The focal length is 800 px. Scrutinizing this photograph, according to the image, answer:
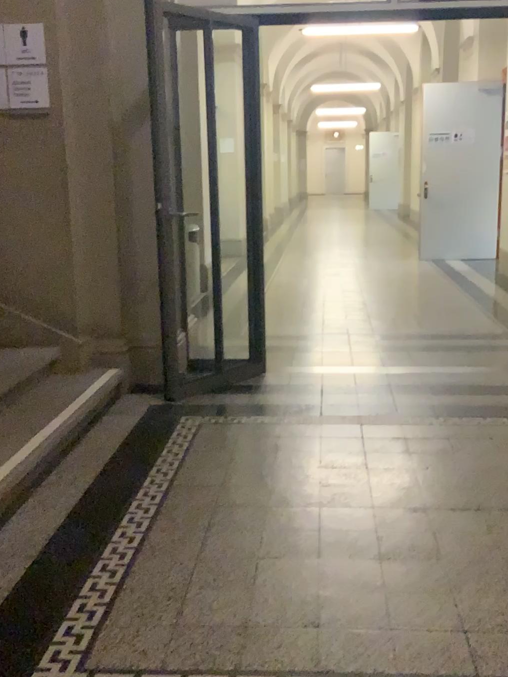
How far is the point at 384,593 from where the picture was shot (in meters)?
2.40

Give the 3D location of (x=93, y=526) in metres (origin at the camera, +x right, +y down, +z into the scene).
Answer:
(-0.57, 0.67, 2.90)

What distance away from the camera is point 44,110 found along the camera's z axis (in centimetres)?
424

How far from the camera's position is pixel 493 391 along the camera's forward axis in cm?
445

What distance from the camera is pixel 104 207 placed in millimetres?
4577

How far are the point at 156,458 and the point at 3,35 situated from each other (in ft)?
7.77

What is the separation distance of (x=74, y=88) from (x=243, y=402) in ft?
6.33

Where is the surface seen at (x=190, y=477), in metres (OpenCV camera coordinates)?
(-0.26, 0.58, 3.35)

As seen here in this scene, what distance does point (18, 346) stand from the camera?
4.34 metres

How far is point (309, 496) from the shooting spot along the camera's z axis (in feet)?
10.3

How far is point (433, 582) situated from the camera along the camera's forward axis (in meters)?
2.45

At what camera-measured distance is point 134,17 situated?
4.53 m

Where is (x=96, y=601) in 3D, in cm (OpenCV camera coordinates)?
(-46, 78, 240)

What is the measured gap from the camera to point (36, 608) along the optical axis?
7.75 ft

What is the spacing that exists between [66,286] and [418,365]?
7.14ft

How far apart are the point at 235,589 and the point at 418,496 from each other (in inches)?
38.0
